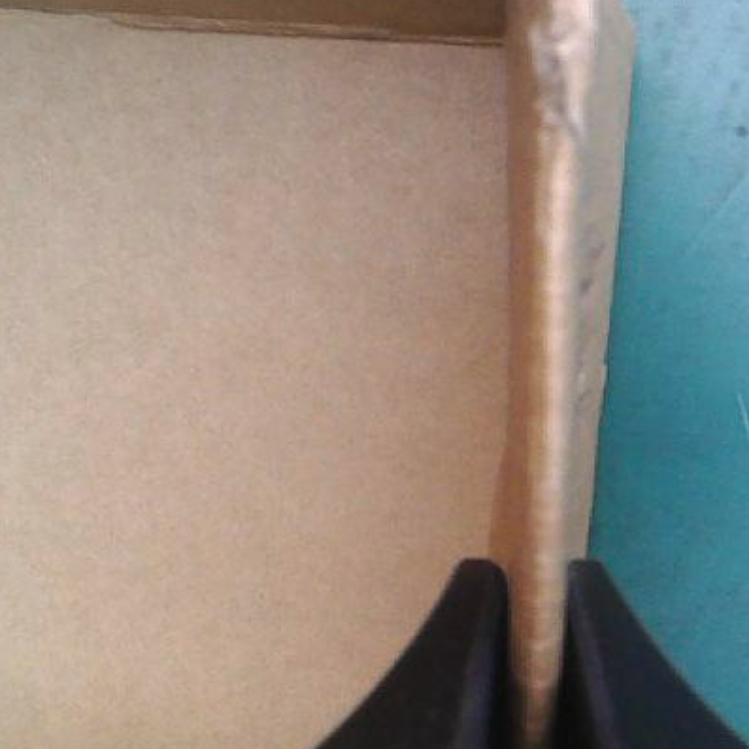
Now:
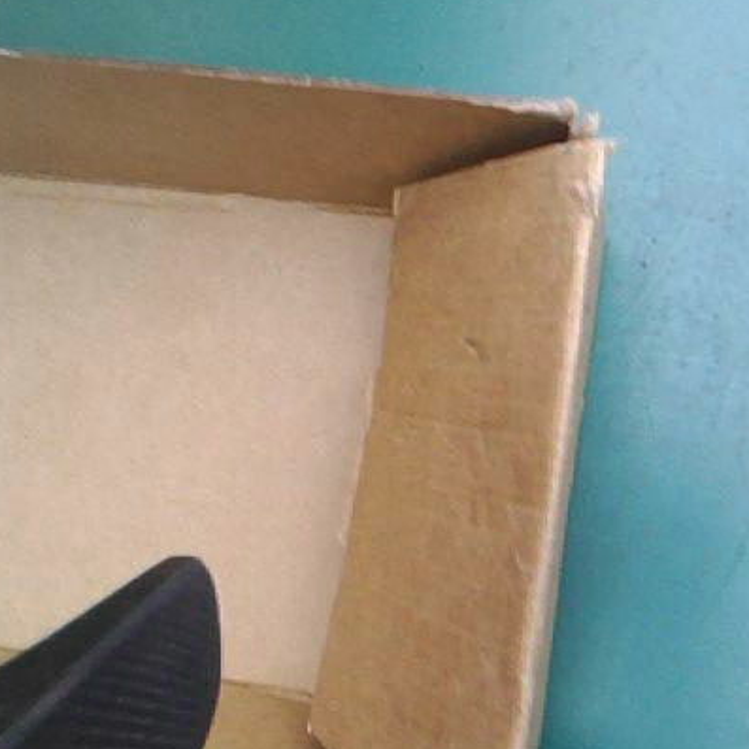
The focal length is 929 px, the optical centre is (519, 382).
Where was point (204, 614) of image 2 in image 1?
on the gripper
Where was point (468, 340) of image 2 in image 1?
moved
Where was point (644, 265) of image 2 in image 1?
[741, 131]
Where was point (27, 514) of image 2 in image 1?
out of view
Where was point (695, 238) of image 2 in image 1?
out of view
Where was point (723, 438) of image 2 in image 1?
out of view
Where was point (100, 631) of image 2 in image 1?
on the gripper
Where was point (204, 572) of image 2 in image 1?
on the gripper
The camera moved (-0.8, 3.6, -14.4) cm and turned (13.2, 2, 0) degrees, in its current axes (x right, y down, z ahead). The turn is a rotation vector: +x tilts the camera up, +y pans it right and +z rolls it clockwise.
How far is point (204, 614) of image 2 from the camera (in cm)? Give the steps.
In image 1: it moves with the camera, so can't triangulate
Estimated depth ≈ 11.6 cm
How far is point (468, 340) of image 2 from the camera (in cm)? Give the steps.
In image 1: it moved, so can't triangulate
Estimated depth ≈ 25.2 cm
